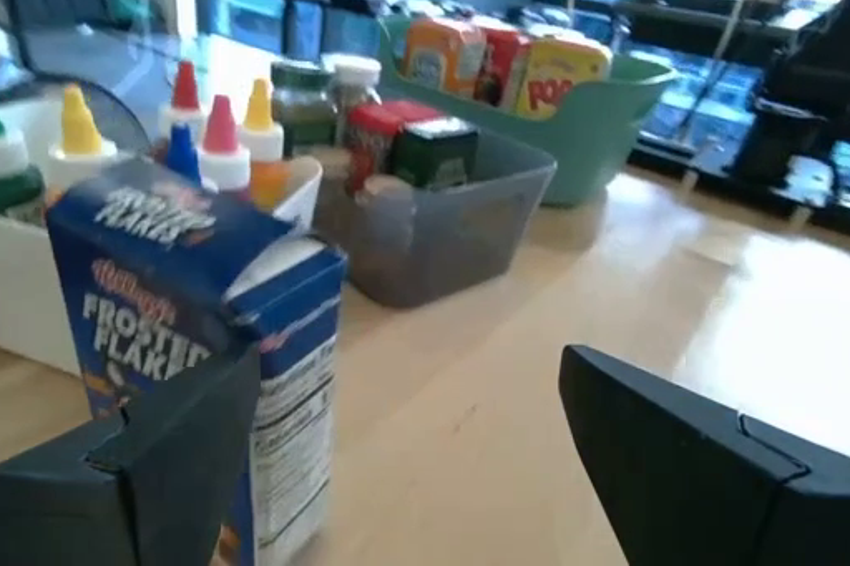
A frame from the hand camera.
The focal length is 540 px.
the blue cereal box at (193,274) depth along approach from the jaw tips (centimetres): 1.1
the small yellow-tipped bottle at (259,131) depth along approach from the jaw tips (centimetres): 18.9
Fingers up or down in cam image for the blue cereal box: up
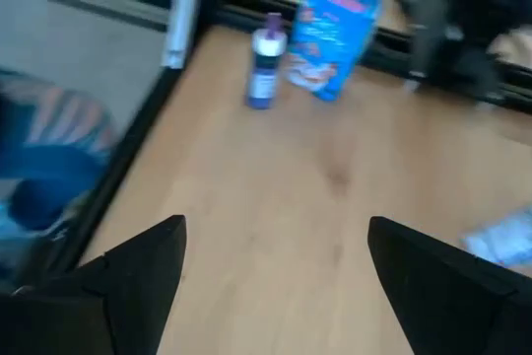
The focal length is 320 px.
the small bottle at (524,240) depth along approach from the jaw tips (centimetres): 14.1
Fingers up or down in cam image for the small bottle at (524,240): down
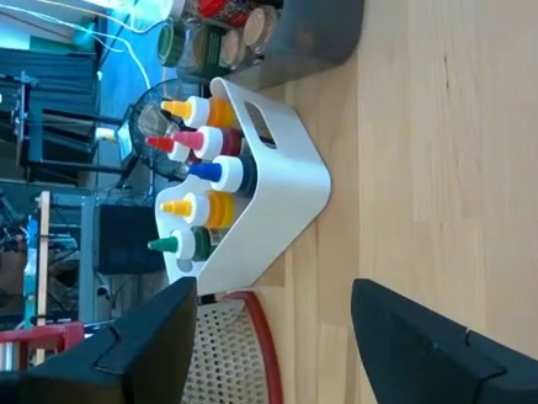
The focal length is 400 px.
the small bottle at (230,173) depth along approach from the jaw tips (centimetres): 19.7
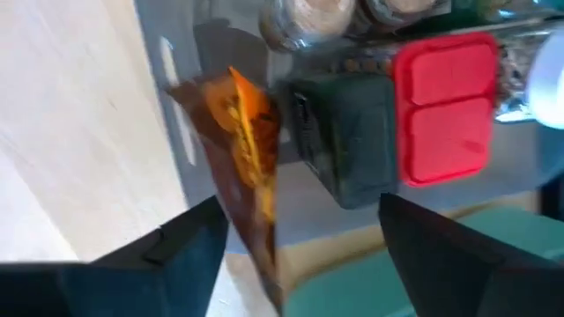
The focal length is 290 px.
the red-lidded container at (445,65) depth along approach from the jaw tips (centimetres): 2.8
